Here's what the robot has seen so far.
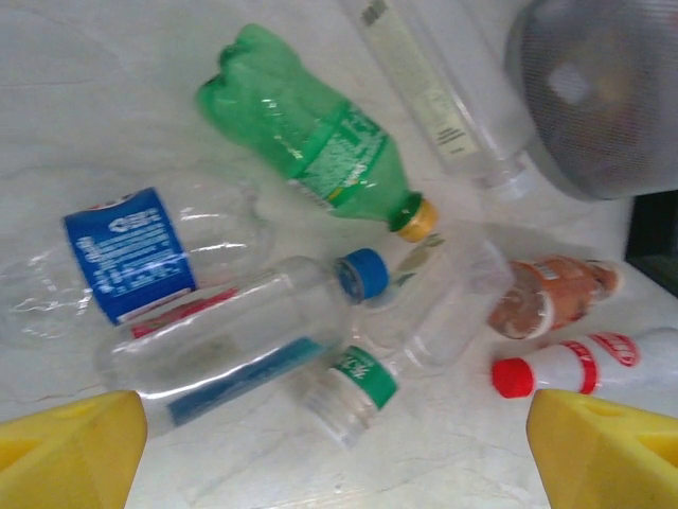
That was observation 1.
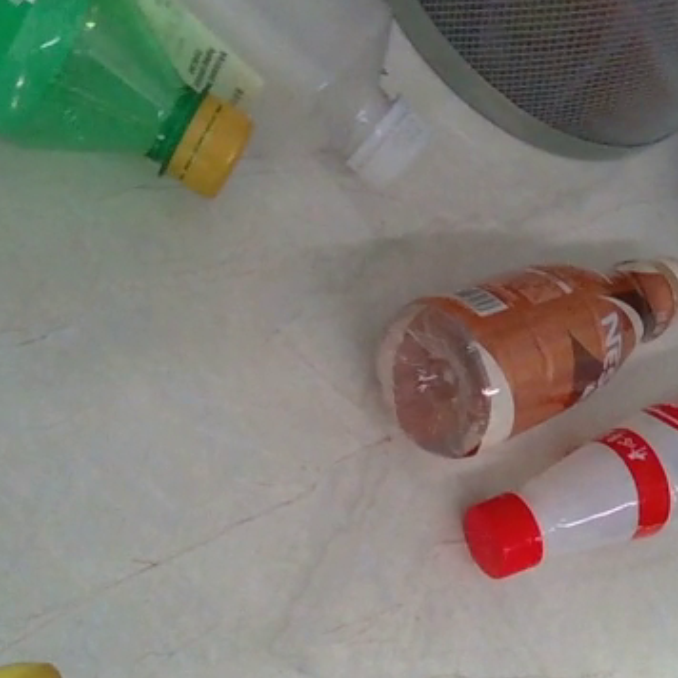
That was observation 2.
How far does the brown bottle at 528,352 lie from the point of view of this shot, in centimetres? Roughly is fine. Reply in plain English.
Depth: 25 cm.
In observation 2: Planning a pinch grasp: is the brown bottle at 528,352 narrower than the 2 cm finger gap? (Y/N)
N
